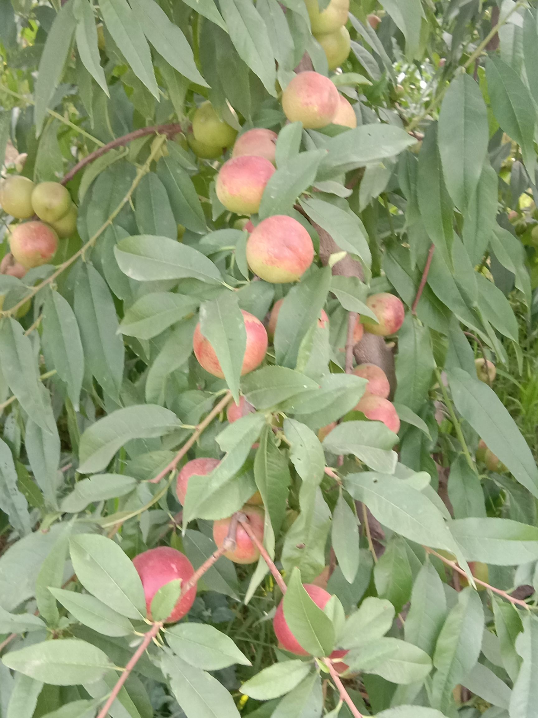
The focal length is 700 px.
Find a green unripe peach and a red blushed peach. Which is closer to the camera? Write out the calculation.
Green unripe peach: pixel (211, 127), depth: about 66.2 cm
Red blushed peach: pixel (249, 352), depth: about 46.1 cm
Comparison: 46.1 < 66.2
Closer to the camera: red blushed peach
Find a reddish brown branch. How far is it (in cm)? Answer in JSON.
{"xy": [122, 143], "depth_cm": 68.3}
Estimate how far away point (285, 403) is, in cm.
44.6
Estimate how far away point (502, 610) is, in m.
0.509
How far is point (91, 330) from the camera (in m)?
0.664
